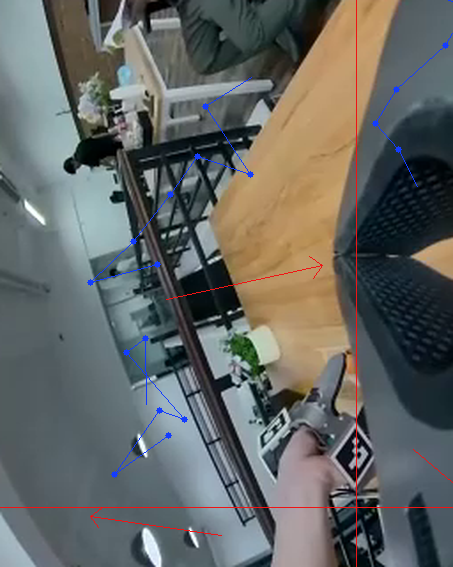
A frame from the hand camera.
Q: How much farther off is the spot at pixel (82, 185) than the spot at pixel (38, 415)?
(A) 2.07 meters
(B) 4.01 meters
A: (A) 2.07 meters
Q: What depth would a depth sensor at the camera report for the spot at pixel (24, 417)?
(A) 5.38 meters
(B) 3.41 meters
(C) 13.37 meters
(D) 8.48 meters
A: (B) 3.41 meters
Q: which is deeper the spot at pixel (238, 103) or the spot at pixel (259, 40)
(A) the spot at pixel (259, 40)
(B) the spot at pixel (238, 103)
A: (B) the spot at pixel (238, 103)
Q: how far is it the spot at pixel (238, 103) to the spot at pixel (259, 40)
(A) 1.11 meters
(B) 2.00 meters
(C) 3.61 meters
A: (A) 1.11 meters
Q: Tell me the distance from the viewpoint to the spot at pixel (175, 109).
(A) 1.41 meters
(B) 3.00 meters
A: (B) 3.00 meters
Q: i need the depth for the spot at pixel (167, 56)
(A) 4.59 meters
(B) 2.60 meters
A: (B) 2.60 meters
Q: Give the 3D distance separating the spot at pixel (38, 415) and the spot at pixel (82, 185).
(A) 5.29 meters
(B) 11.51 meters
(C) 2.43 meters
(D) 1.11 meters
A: (A) 5.29 meters
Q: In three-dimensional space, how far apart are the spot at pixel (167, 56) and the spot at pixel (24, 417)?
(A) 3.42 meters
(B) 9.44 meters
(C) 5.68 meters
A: (C) 5.68 meters
